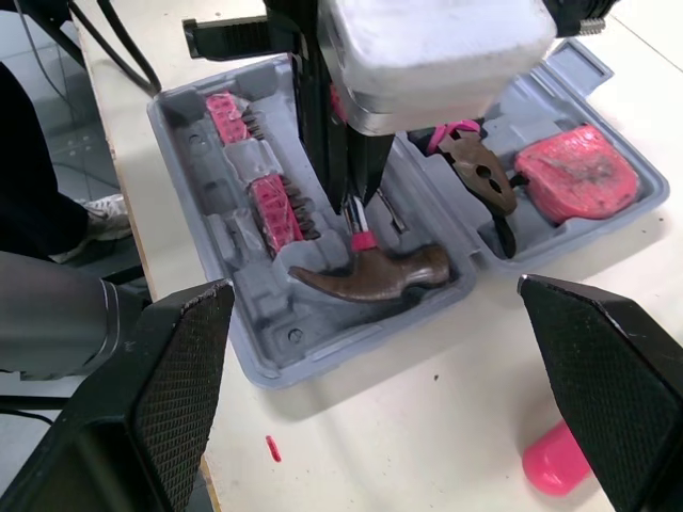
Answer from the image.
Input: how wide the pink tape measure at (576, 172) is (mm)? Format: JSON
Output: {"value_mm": 58}
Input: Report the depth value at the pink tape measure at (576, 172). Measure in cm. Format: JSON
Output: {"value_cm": 22.9}
